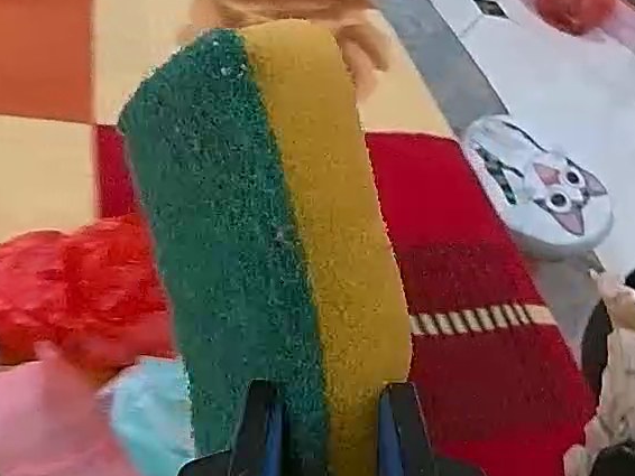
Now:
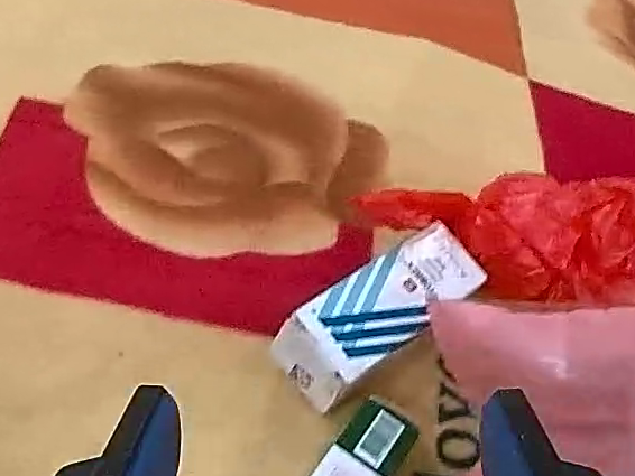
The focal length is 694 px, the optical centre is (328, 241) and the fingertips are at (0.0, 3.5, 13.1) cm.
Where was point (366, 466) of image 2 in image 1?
out of view
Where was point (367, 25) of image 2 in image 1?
out of view
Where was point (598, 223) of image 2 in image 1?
[88, 269]
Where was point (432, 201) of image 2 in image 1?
out of view
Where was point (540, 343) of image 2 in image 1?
out of view
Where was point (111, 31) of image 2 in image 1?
out of view
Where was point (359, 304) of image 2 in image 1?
out of view
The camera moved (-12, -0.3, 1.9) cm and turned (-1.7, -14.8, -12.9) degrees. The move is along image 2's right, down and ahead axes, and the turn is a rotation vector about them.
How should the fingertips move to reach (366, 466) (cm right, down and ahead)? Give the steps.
In image 1: out of view, so can't triangulate
Depth ≈ 19.7 cm
Right of the camera ≈ 1.1 cm
Down from the camera ≈ 6.6 cm
From the fingertips = (right, down, depth) − fingertips = (1.1, 6.6, 19.7) − (0.0, 3.5, 13.1) = (1.1, 3.1, 6.6) cm
Would the fingertips close on that exact spot? no
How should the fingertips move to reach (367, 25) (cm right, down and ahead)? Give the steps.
In image 1: out of view, so can't triangulate
Depth ≈ 34.5 cm
Right of the camera ≈ 2.0 cm
Down from the camera ≈ -11.2 cm
From the fingertips = (right, down, depth) − fingertips = (2.0, -11.2, 34.5) − (0.0, 3.5, 13.1) = (2.0, -14.7, 21.4) cm
Would the fingertips close on that exact spot? no
